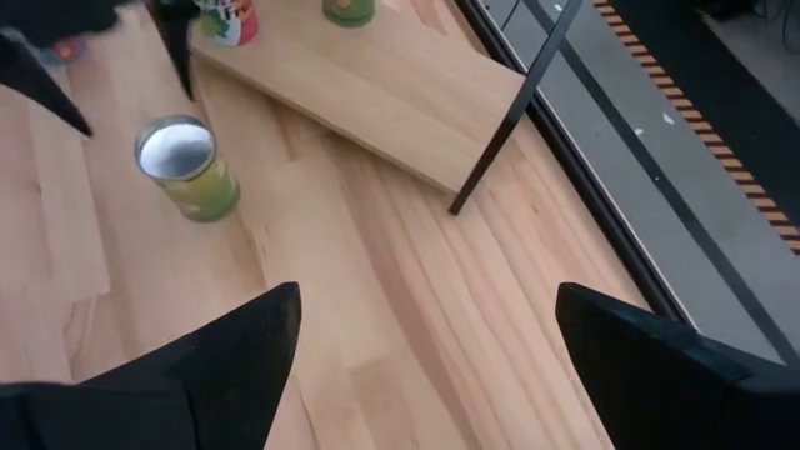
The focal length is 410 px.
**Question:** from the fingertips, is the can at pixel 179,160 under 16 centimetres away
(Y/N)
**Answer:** N

